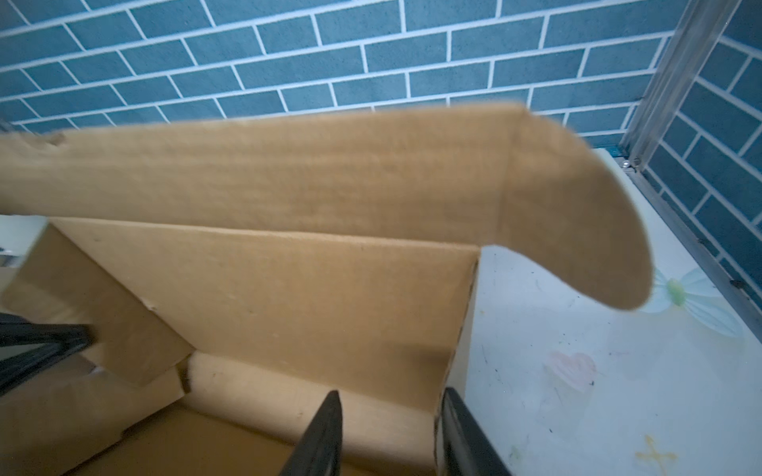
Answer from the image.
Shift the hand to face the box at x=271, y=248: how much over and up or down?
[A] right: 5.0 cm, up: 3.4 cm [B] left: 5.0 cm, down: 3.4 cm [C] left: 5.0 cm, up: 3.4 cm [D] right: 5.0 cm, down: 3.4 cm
C
